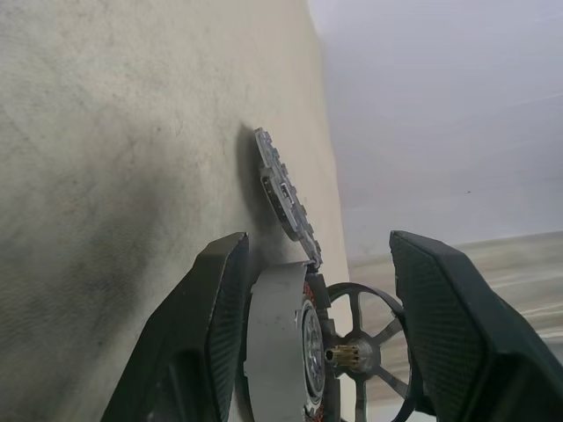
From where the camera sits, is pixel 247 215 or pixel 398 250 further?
pixel 247 215

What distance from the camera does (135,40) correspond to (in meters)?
0.107

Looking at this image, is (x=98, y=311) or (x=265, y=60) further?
(x=265, y=60)

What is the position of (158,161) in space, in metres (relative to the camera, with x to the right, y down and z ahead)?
(-0.039, -0.016, 0.109)

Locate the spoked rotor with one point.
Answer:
[344, 354]

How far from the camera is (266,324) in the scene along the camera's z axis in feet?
0.446

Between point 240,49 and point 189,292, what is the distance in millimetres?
182

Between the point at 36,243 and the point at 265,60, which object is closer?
the point at 36,243

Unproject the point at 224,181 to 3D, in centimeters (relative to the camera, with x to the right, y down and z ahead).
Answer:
(-2.6, -1.4, 15.7)

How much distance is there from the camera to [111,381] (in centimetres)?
7.7

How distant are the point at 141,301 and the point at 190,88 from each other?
0.088 m

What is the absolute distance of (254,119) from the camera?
0.217 m

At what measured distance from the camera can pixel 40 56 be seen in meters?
0.073

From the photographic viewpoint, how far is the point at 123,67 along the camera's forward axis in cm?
10.0

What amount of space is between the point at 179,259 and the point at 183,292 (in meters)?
0.039

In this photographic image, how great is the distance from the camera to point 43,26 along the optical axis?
0.248 feet

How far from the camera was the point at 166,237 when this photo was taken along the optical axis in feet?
0.348

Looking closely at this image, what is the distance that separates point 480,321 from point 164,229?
8.5 centimetres
